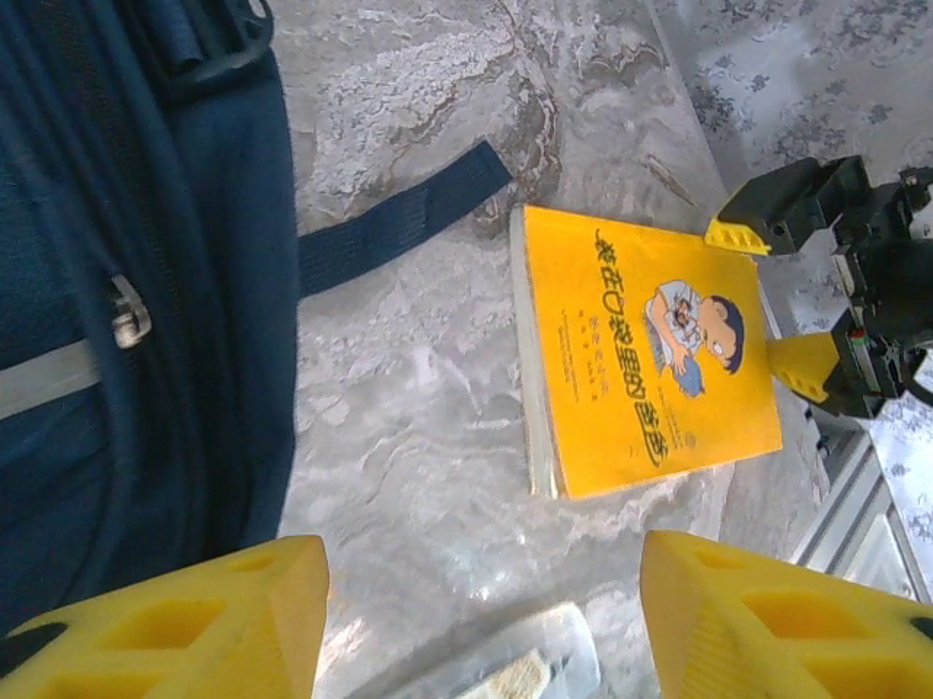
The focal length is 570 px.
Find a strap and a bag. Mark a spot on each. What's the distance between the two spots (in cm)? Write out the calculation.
Strap: pixel (394, 232), depth ≈ 24.9 cm
Bag: pixel (147, 290), depth ≈ 13.8 cm
Gap in the image plane ≈ 5.8 cm
Depth gap = 24.9 − 13.8 = 11.1 cm
Distance = √(gap in the image plane² + depth gap²) = √(5.8² + 11.1²) = 12.5 cm
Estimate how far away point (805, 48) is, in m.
0.392
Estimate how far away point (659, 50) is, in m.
0.389
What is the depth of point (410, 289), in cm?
25.4
